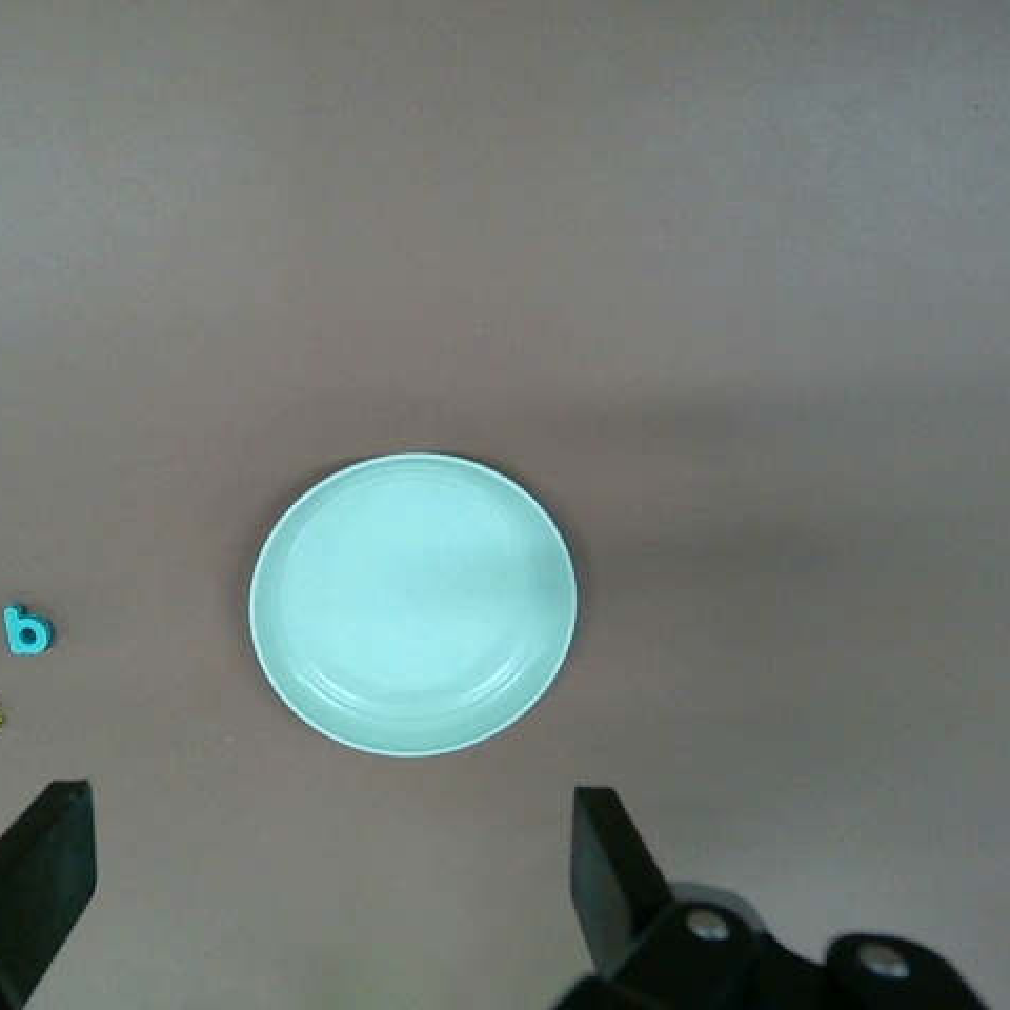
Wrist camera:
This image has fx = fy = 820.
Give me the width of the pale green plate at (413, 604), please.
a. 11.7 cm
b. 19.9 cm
b. 19.9 cm
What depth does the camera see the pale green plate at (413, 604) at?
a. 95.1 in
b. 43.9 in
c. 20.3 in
c. 20.3 in
